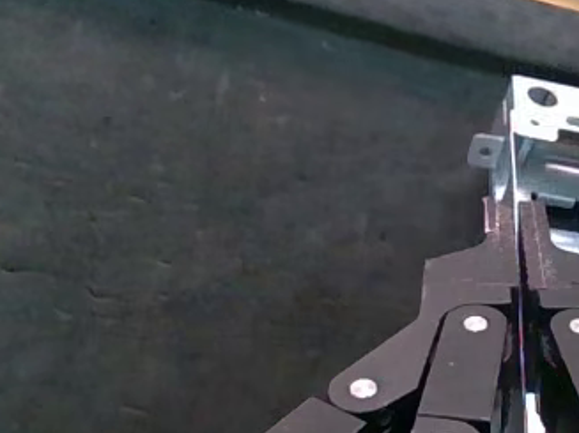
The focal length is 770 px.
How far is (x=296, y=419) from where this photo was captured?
0.321ft

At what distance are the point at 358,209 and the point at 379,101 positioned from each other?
32mm

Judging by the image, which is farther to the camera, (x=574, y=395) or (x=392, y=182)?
(x=392, y=182)

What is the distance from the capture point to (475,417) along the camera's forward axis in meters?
0.091

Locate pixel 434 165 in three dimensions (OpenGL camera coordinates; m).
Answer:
(0.040, 0.014, -0.208)

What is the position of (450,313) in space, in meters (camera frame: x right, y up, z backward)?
(0.025, -0.015, -0.116)

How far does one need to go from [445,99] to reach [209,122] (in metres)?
0.064

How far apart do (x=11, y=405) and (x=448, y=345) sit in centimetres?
11.1

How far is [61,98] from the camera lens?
0.204 m

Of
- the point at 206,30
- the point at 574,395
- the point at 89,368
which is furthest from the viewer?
the point at 206,30

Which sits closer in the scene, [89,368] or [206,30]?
[89,368]

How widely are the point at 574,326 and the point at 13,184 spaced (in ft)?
0.451

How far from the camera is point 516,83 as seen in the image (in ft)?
0.585

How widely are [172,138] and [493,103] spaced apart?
0.088 metres

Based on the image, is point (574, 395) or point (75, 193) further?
point (75, 193)

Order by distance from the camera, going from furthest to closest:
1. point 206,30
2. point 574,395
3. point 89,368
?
point 206,30 > point 89,368 > point 574,395

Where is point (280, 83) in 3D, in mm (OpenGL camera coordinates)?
(-1, 35, -211)

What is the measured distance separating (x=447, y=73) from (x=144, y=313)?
103 millimetres

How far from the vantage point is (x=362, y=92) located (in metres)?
0.212

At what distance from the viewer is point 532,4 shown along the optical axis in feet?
0.722

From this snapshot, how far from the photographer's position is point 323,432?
3.73 inches

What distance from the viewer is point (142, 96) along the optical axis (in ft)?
0.675

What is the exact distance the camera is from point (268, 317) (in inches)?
7.56
